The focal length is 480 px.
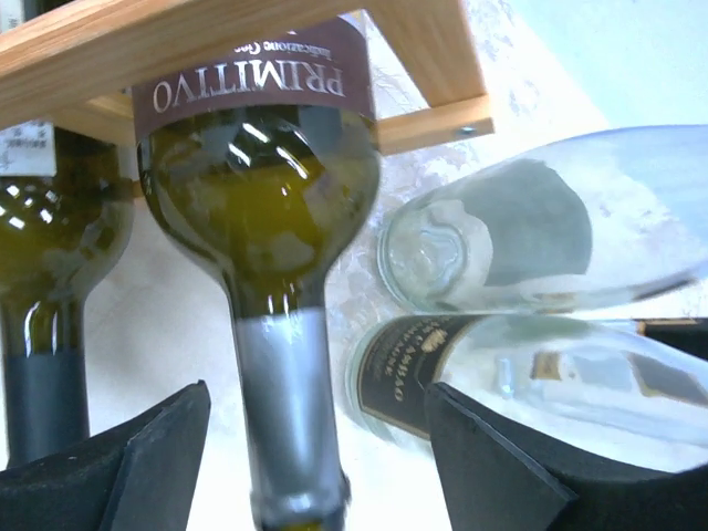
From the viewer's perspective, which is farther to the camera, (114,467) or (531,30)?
(531,30)

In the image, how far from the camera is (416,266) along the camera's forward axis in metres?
0.31

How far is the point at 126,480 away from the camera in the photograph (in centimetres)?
7.9

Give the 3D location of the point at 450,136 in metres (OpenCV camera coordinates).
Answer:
(0.036, -0.048, 0.183)

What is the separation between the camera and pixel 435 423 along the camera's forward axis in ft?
0.44

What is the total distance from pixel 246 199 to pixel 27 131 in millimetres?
86

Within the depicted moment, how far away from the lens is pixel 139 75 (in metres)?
0.10

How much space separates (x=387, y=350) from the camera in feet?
0.89

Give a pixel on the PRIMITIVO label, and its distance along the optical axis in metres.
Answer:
(259, 84), 0.116 metres

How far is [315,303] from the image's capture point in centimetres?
14.0

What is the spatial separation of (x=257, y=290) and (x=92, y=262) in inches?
3.31

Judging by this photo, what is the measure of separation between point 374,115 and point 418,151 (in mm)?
225

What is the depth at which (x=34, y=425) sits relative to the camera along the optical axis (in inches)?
6.50

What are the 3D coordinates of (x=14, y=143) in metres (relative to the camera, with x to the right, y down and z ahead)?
(-0.110, -0.040, 0.148)

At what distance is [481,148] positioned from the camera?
0.39m

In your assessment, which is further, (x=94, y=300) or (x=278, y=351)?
(x=94, y=300)

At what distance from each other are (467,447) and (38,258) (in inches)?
6.09

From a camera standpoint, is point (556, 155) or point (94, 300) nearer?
point (556, 155)
